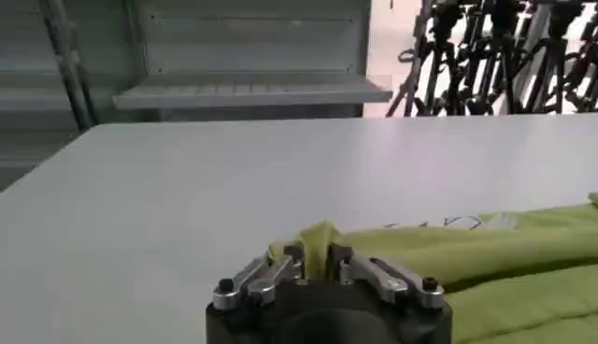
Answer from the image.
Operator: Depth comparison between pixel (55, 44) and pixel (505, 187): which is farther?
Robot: pixel (55, 44)
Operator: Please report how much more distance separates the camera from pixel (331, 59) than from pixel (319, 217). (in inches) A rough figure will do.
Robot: 41 inches
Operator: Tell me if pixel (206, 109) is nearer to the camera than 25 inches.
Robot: no
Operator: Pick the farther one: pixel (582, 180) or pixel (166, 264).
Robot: pixel (582, 180)
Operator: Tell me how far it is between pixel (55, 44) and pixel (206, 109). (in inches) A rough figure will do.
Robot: 22 inches
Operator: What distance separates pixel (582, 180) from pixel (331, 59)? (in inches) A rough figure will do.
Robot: 44 inches
